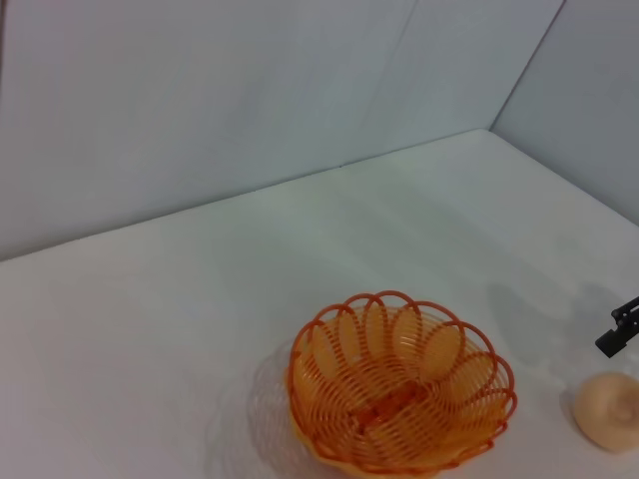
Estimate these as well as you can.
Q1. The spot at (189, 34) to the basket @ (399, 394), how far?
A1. 295 mm

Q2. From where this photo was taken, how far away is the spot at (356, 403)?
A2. 430 mm

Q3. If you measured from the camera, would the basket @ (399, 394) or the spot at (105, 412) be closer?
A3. The spot at (105, 412)

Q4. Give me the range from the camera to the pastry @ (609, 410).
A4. 476 mm

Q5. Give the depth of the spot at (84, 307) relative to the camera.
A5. 414 mm

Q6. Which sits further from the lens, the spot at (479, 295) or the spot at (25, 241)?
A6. The spot at (479, 295)

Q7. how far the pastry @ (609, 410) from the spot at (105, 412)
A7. 371 mm

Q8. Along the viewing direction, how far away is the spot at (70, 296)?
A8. 417 mm

